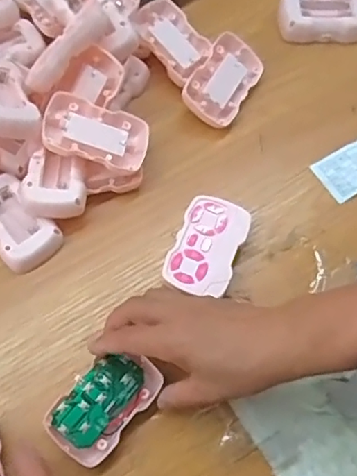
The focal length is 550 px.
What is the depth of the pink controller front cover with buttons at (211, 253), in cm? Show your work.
Edges: (224, 199), (188, 293)
Physical size ≈ 8.7 cm
Apparent size = √((224 - 188)² + (293 - 199)²) = 101 px
Depth = focal length · physical size / apparent size = 550 · 8.7 / 101 = 47.4 cm
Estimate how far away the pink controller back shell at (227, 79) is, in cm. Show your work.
Edges: (248, 45), (198, 117)
Physical size ≈ 8.6 cm
Apparent size = √((248 - 198)² + (117 - 45)²) = 88 px
Depth = focal length · physical size / apparent size = 550 · 8.6 / 88 = 53.8 cm
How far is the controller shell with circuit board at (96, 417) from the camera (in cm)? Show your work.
Edges: (147, 358), (63, 450)
Physical size ≈ 9.8 cm
Apparent size = √((147 - 63)² + (450 - 358)²) = 125 px
Depth = focal length · physical size / apparent size = 550 · 9.8 / 125 = 43.1 cm
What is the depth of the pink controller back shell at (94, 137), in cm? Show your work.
Edges: (43, 116), (147, 151)
Physical size ≈ 9.7 cm
Apparent size = √((147 - 43)² + (151 - 116)²) = 110 px
Depth = focal length · physical size / apparent size = 550 · 9.7 / 110 = 48.5 cm
